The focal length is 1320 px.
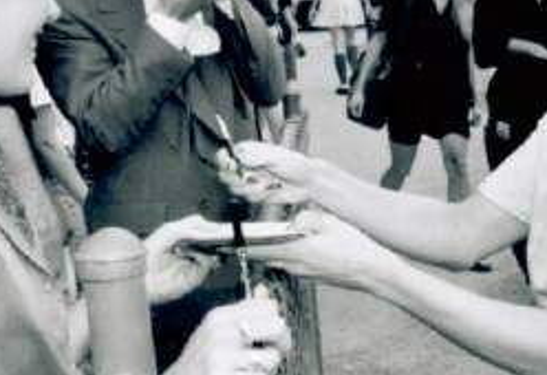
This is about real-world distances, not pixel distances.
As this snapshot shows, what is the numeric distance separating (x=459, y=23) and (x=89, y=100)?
434 cm

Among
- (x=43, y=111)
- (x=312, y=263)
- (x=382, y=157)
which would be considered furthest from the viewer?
(x=382, y=157)

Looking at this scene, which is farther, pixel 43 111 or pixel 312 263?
pixel 43 111

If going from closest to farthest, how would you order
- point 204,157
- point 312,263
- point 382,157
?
point 312,263
point 204,157
point 382,157

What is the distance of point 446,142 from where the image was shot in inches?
308

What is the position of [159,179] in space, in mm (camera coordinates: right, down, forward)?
(-317, -22, 3775)

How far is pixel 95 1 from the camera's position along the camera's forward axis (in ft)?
12.7

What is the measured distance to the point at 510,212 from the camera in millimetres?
2783

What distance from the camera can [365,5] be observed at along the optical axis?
17.2m

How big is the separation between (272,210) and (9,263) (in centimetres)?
108

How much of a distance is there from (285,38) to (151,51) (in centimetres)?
765

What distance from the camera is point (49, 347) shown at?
5.61 ft

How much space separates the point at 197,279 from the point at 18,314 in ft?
2.33

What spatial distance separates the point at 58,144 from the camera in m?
5.49

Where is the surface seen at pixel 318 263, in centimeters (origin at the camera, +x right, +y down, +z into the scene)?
(7, 12, 216)

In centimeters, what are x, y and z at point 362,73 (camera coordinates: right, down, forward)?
(52, -67, 775)

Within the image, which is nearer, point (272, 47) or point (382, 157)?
point (272, 47)

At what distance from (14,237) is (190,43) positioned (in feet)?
6.42

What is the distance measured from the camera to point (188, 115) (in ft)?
12.5

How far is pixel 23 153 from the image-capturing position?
328cm

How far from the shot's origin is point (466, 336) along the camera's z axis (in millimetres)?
2157

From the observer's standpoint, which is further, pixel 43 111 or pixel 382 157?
pixel 382 157

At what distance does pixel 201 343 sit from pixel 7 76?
0.49m
